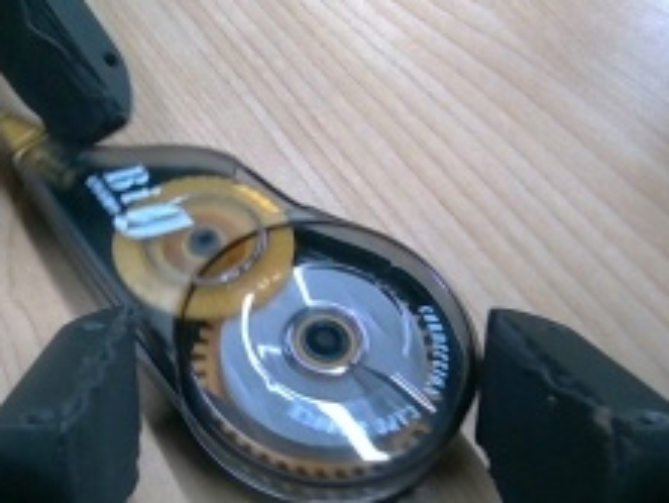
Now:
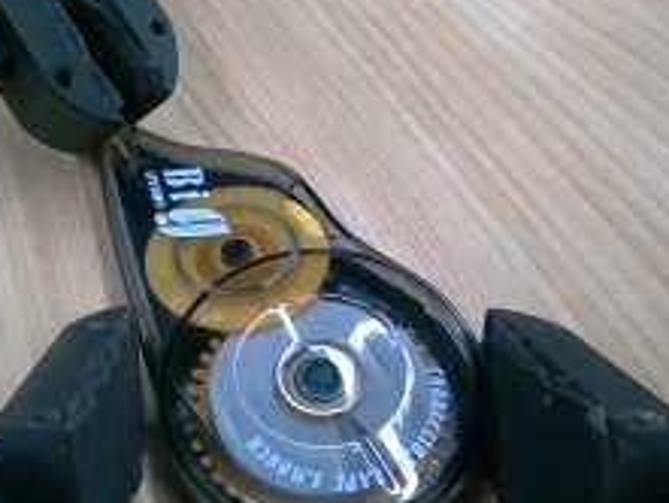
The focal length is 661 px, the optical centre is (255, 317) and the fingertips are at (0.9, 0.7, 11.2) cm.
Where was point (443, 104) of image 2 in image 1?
[313, 121]
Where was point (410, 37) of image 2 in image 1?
[282, 54]
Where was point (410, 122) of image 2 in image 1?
[280, 140]
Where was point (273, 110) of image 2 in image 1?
[142, 130]
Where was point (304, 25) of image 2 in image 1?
[175, 42]
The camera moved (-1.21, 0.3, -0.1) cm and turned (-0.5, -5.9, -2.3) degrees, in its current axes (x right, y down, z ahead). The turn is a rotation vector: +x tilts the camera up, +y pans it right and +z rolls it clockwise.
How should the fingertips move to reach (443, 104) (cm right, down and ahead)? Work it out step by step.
Match in image 1: (313, 121)
Lens distortion: small
Corrected for the turn = (313, 121) rotated by (0.5, 5.9, 2.3) degrees = (391, 116)
Disparity in x = 391 - 443 = -52 px
Pixels from centre = 391 - 255 = 136 px
Depth = (focal length * move right - pixels from centre * move ahead) / disparity = (661 * (-1.21) - 136 * (-0.1)) / (-52) = (-799.81 - (-13.6)) / (-52) = -786.21 / (-52) = 15.1 cm
Right of the camera = (x - centre x) * depth / focal length = (443 - 255) * 15.1 / 661 = 4.3 cm
Down from the camera = (y - centre y) * depth / focal length = (104 - 317) * 15.1 / 661 = -4.9 cm
From the fingertips = (right, down, depth) - fingertips = (4.3, -4.9, 15.1) - (0.9, 0.7, 11.2) = (3.4, -5.6, 3.9) cm
If I closed now, would that point be between the fingertips? no
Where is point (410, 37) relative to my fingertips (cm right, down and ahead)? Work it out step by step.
Match in image 1: (282, 54)
Lens distortion: small
Corrected for the turn = (282, 54) rotated by (0.5, 5.9, 2.3) degrees = (362, 47)
Disparity in x = 362 - 410 = -48 px
Pixels from centre = 362 - 255 = 107 px
Depth = (focal length * move right - pixels from centre * move ahead) / disparity = (661 * (-1.21) - 107 * (-0.1)) / (-48) = (-799.81 - (-10.7)) / (-48) = -789.11 / (-48) = 16.4 cm
Right of the camera = (x - centre x) * depth / focal length = (410 - 255) * 16.4 / 661 = 3.8 cm
Down from the camera = (y - centre y) * depth / focal length = (37 - 317) * 16.4 / 661 = -6.9 cm
From the fingertips = (right, down, depth) - fingertips = (3.8, -6.9, 16.4) - (0.9, 0.7, 11.2) = (2.9, -7.6, 5.2) cm
If I closed now, would that point be between the fingertips? no
